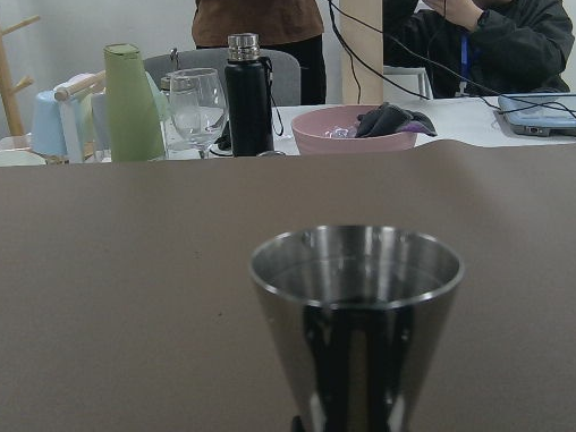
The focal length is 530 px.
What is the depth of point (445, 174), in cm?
55.6
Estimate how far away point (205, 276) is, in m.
0.395
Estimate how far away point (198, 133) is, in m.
0.720
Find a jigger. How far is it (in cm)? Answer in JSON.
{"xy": [354, 296], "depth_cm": 14.0}
